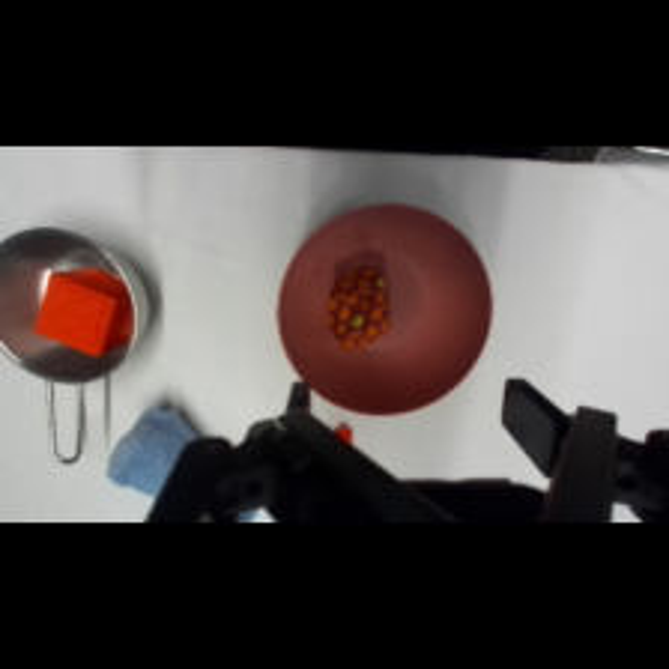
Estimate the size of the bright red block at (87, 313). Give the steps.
Real span ≈ 7.1 cm
Endpoints: (75, 350), (101, 274)
Span in pixels = sqrt((101 - 75)^2 + (350 - 274)^2) = 80 px
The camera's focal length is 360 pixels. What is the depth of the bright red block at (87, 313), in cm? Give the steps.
Distance = focal length * real span / span in pixels = 360 * 7.1 / 80 = 31.9 cm
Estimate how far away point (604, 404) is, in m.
0.38
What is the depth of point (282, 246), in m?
0.34
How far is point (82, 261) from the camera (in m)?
0.34
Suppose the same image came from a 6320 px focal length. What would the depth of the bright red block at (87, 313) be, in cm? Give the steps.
Distance = focal length * real span / span in pixels = 6320 * 7.1 / 80 = 560.9 cm
